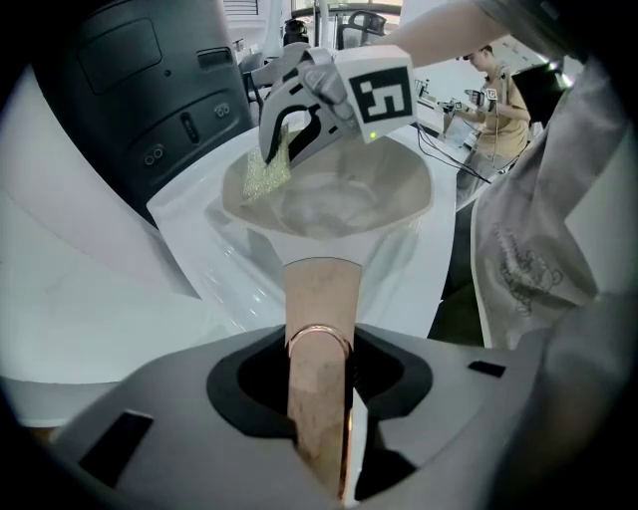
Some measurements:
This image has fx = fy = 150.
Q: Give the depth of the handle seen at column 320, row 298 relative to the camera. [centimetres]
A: around 9.7 centimetres
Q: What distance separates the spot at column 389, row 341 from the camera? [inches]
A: around 3.0 inches
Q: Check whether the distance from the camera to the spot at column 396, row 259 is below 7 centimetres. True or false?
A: false
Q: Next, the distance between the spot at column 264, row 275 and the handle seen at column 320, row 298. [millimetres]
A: around 98 millimetres
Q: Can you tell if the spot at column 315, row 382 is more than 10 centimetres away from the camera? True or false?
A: false
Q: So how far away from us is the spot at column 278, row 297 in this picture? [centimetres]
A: around 15.9 centimetres
